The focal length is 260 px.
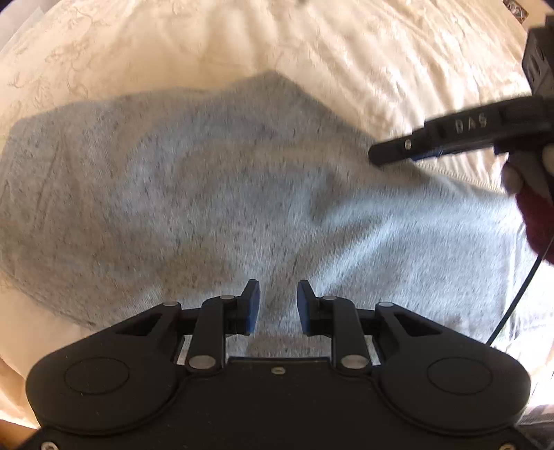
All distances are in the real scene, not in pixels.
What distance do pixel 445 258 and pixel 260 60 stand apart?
0.229 m

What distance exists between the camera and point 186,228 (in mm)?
157

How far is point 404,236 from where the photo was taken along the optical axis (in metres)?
0.175

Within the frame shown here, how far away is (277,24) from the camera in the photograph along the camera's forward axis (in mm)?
206

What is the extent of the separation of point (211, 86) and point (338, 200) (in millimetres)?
135

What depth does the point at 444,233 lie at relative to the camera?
0.590 ft

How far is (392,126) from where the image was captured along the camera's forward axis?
199 mm

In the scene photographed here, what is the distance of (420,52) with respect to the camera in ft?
0.760

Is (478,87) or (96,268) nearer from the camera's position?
(96,268)

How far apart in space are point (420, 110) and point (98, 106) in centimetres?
30.0

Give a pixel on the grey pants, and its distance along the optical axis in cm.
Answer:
(215, 194), 16.1 cm

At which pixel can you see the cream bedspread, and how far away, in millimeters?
(346, 45), 212 millimeters

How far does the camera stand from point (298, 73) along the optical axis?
0.638 feet

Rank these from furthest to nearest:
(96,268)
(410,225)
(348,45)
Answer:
1. (348,45)
2. (410,225)
3. (96,268)

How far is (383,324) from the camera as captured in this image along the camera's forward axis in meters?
0.082

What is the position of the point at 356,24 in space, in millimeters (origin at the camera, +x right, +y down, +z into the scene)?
(89, -240, 223)

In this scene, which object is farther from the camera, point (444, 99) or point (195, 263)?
point (444, 99)

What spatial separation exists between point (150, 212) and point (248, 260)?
0.073 meters

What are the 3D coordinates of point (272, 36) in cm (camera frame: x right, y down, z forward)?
(-0.8, -18.6, 20.0)
